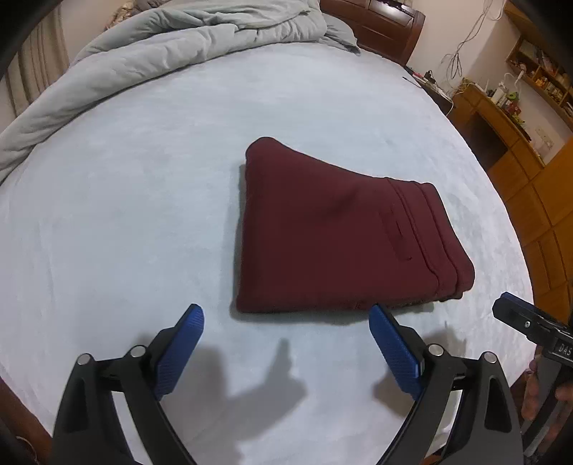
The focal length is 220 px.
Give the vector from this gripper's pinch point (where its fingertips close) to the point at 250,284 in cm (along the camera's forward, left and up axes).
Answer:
(4.7, 2.9, -0.1)

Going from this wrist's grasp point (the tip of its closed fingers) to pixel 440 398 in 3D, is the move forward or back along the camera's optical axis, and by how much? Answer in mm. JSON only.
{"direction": "back", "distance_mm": 87}

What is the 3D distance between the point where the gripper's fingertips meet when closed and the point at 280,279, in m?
0.046

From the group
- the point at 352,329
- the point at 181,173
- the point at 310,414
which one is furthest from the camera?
the point at 181,173

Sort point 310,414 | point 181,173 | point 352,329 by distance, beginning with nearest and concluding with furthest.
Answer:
point 310,414 < point 352,329 < point 181,173

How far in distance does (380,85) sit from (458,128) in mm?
1258

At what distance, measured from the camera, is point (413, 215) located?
0.805ft

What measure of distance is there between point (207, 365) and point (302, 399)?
9.6cm

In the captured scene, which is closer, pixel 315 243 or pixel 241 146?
pixel 315 243

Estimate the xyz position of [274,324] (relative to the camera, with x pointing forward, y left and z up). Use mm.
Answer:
(205, 11, -81)

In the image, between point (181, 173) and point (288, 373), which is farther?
point (181, 173)

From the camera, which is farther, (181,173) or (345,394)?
(181,173)

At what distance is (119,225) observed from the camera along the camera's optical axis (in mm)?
210

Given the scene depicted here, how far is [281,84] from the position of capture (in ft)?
1.489

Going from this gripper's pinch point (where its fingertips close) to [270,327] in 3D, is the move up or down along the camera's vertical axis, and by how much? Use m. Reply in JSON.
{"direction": "down", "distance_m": 0.049}

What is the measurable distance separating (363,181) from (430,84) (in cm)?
171.6

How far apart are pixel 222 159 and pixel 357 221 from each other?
0.668ft

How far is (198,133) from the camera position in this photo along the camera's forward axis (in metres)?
0.311

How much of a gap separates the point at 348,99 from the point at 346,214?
45.4 cm

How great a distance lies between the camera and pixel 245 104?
0.378 meters

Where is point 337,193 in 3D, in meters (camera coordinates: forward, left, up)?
(0.235, -0.057, 0.052)

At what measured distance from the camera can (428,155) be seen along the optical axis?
44.1 centimetres

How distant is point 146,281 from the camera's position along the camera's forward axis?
192 millimetres

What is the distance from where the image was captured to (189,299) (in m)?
0.197

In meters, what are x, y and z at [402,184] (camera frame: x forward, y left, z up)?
(0.273, -0.163, 0.079)

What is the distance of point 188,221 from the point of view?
0.235 m

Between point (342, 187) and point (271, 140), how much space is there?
0.111 metres
